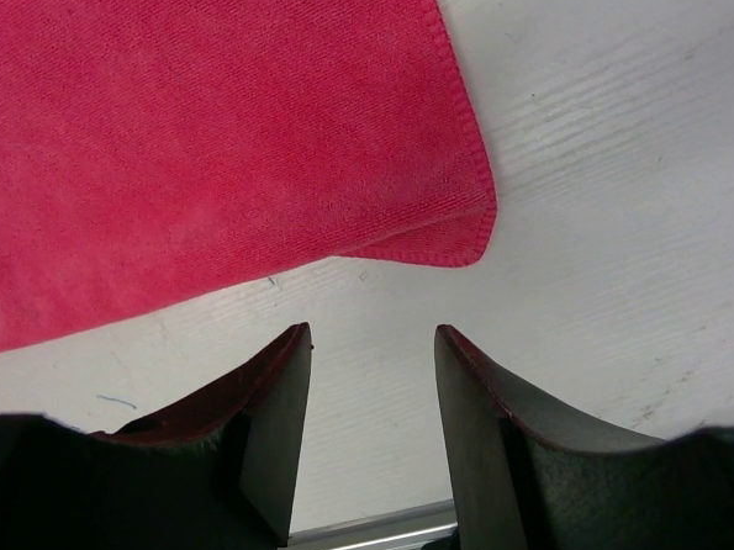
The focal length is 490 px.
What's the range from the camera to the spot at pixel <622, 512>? 4.4 cm
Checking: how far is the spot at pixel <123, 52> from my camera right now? 18.3 cm
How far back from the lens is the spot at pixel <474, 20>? 16.1 cm
